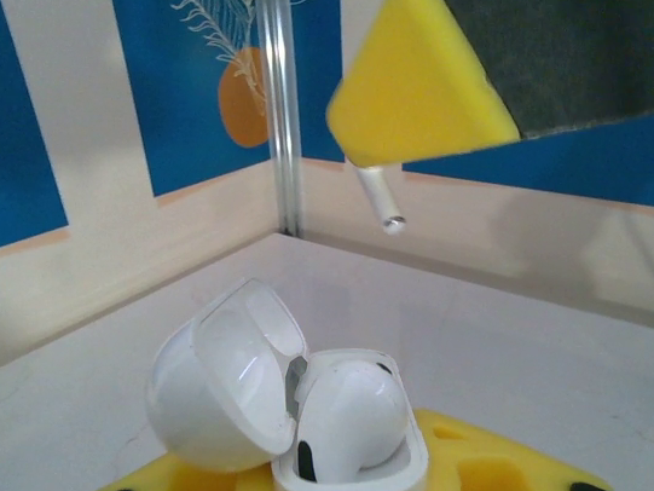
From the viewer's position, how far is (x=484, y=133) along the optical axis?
0.259 ft

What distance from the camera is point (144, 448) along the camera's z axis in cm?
42.6

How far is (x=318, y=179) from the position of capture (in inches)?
34.80

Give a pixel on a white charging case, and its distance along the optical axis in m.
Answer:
(357, 484), 0.055 m

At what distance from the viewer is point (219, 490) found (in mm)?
66

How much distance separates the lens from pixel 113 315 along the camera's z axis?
64.4 centimetres

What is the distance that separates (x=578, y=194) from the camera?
62.2cm

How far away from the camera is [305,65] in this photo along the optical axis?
814 millimetres

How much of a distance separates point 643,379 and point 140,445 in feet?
1.634

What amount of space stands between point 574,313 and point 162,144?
1.989ft

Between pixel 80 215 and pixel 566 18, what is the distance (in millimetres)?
648

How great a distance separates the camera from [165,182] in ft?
2.326

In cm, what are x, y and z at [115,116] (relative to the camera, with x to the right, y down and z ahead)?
(-27.5, -16.7, 63.1)

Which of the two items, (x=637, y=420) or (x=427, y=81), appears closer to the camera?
(x=427, y=81)

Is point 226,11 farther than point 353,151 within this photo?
Yes

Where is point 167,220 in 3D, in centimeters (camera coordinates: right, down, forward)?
(-24.0, -3.7, 72.5)

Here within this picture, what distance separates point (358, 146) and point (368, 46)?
0.020 m

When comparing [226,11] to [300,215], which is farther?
[300,215]
